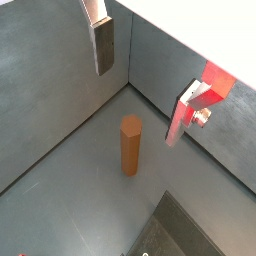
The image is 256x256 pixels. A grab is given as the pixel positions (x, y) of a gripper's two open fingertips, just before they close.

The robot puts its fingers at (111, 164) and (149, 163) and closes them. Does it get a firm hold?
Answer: No

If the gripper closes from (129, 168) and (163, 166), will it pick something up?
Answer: No

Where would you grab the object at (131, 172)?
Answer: [[113, 140], [146, 142]]

